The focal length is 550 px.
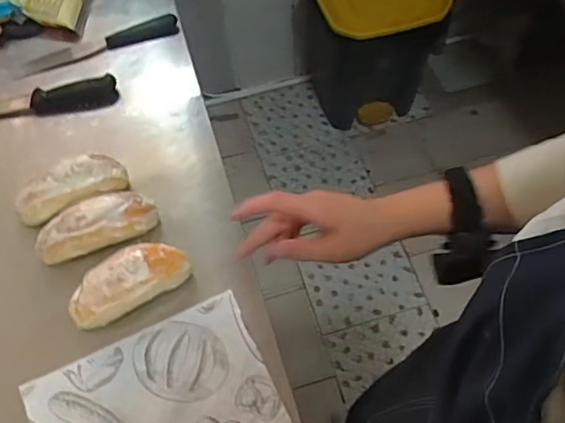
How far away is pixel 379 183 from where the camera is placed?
170.6cm

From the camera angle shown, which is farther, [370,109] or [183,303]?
[370,109]

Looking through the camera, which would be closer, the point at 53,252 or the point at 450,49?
the point at 53,252

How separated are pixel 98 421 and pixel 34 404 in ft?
0.24

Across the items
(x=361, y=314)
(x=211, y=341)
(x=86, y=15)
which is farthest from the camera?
(x=361, y=314)

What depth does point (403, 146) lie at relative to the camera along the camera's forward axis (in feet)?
5.89

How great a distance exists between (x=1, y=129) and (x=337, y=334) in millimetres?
938

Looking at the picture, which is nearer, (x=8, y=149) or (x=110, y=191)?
(x=110, y=191)

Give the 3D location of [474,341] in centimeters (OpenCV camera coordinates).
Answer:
(12.3, 8.4, 35.4)

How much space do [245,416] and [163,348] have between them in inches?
4.72

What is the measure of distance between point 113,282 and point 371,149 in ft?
4.13

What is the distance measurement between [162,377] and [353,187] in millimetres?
1159

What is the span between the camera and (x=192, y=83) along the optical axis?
2.871 ft

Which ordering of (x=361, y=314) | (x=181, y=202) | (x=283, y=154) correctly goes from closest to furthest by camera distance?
(x=181, y=202)
(x=361, y=314)
(x=283, y=154)

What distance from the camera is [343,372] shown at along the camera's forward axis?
4.519ft

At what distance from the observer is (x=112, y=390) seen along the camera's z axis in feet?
2.01

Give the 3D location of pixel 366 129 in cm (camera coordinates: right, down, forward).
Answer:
(27.2, -26.5, 178.1)

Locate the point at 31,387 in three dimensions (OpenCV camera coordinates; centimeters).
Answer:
(-27.7, 19.5, 61.0)

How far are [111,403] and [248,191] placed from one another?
1077mm

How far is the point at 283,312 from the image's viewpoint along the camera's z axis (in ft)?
4.78

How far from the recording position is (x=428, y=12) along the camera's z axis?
59.81 inches

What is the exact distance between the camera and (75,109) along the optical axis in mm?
847

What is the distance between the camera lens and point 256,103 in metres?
1.85
